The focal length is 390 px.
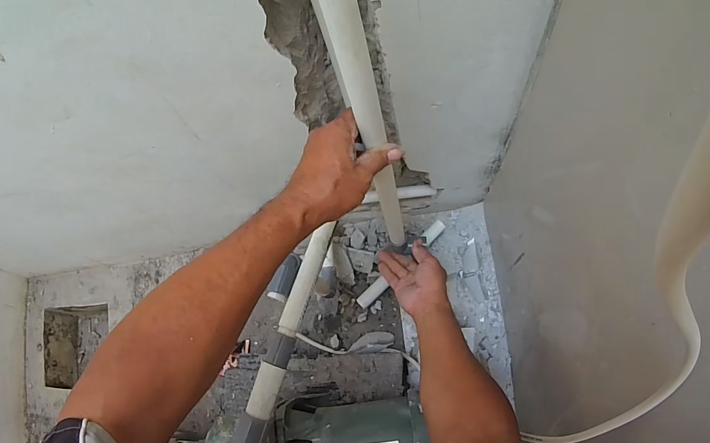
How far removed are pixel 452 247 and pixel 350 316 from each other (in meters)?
0.244

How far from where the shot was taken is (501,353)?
26.40 inches

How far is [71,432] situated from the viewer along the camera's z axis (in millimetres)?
168

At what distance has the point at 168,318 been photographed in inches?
9.95

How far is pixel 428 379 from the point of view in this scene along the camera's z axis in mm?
453

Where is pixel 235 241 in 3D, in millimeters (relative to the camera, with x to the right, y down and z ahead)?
(-95, 15, 305)

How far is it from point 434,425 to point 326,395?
0.267 meters

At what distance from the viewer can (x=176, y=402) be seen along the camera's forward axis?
0.767 ft

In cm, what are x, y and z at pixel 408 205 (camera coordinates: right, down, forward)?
(10.3, -3.1, 75.6)

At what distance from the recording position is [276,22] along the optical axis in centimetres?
34.6

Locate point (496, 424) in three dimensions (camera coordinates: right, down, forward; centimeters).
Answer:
(14.8, 20.9, 34.8)

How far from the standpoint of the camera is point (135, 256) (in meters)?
0.852

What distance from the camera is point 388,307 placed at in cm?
75.2

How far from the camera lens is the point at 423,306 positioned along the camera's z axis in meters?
0.565

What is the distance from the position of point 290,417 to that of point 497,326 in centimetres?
42.4

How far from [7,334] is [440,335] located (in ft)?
3.945
